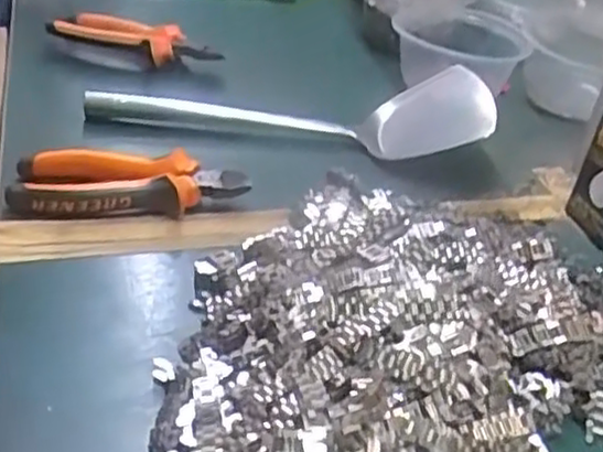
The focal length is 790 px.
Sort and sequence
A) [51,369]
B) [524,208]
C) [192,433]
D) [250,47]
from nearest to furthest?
[192,433] → [51,369] → [524,208] → [250,47]

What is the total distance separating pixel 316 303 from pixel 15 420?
161 millimetres

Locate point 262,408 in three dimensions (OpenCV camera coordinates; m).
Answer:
(-0.018, 0.084, 0.362)

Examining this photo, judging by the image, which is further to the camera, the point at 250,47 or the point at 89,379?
the point at 250,47

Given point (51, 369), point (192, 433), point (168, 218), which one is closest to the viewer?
point (192, 433)

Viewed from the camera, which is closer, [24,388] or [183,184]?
[24,388]

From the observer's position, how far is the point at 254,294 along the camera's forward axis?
0.437 meters

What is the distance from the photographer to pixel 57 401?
0.386m

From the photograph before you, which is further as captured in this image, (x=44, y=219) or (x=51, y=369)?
(x=44, y=219)

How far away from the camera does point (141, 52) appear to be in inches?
27.29

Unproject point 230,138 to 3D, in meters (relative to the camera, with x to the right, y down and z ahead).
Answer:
(-0.055, -0.069, 0.619)

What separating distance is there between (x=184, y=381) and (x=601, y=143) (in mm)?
333

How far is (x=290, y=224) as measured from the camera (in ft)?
1.661

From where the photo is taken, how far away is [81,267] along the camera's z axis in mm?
466

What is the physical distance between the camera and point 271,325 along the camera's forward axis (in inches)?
16.17

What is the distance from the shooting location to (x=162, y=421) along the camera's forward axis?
0.370 m

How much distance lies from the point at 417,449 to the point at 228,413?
0.088 metres

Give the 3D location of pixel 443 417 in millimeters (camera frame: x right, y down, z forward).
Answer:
(66, 88, 368)

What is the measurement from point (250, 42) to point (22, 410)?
24.02 inches

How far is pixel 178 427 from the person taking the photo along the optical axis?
36.6cm

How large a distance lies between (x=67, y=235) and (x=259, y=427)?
0.668 ft

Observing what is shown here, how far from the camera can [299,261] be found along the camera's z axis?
0.462 meters

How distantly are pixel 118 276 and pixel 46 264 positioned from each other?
45mm
